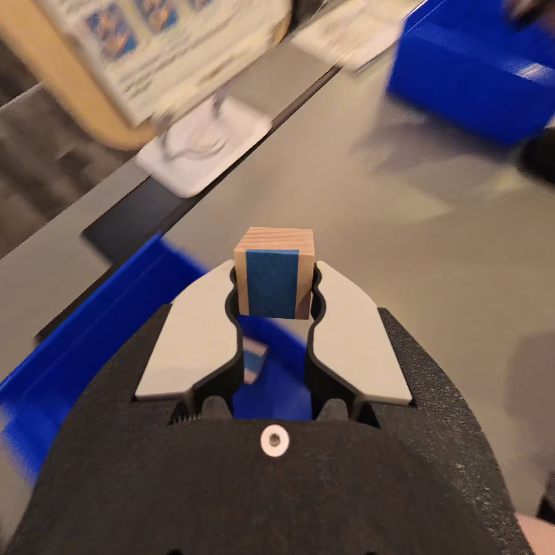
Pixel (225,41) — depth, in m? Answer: 0.298 m
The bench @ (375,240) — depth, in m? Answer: 0.365 m
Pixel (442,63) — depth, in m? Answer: 0.393 m
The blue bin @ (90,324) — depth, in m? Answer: 0.252 m
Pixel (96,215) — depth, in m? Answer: 0.404 m
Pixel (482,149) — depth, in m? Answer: 0.421 m
